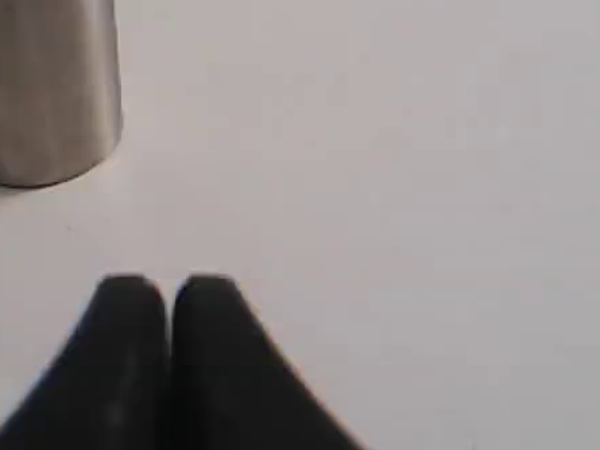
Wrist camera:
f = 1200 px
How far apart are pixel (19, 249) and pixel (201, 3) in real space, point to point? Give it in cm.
roughly 16.9 cm

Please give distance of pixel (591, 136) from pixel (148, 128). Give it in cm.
The distance is about 15.6 cm.

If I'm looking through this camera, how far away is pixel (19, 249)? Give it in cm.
The depth is 39.0 cm.

